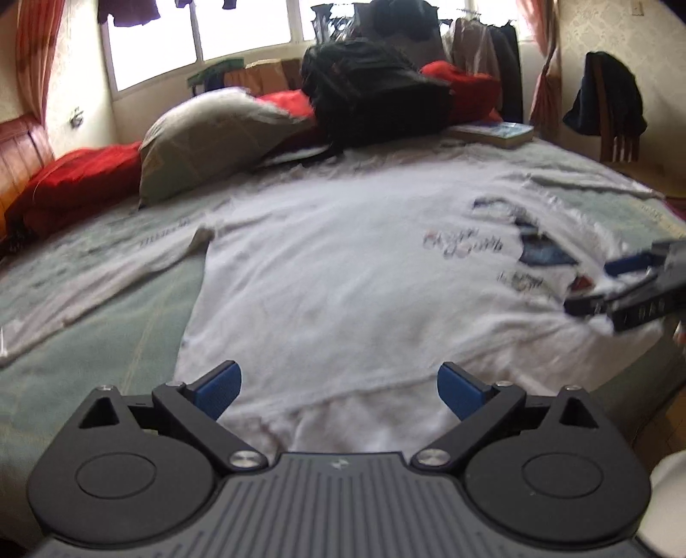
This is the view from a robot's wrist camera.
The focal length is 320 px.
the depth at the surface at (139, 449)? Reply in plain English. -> The surface at (139, 449) appears at a camera distance of 5.4 centimeters.
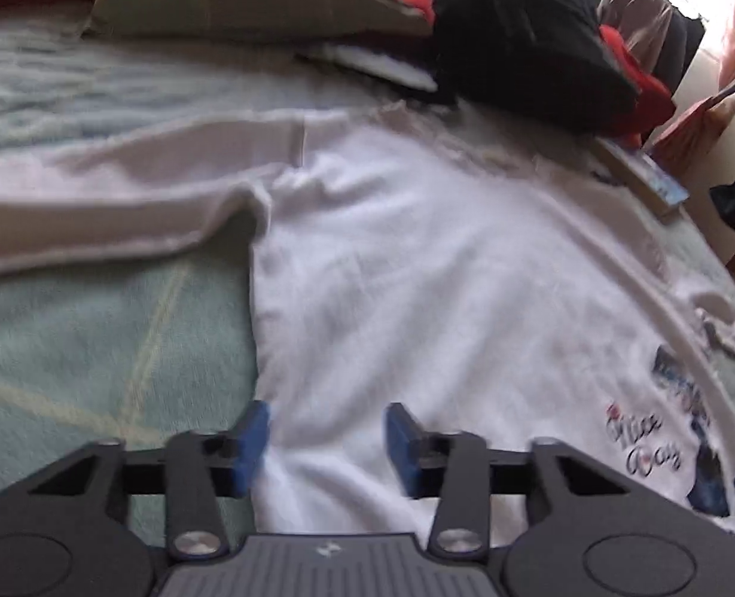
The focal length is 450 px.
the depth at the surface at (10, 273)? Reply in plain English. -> The surface at (10, 273) appears at a camera distance of 16.3 centimeters.
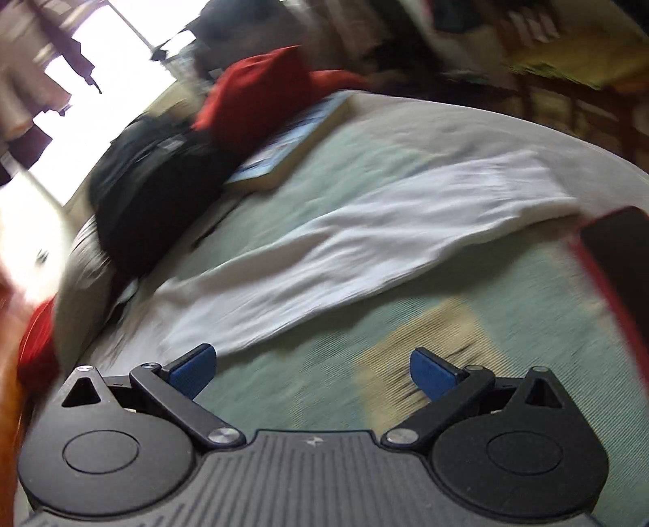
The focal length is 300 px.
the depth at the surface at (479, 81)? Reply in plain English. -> The surface at (479, 81) appears at a camera distance of 117.4 centimeters.
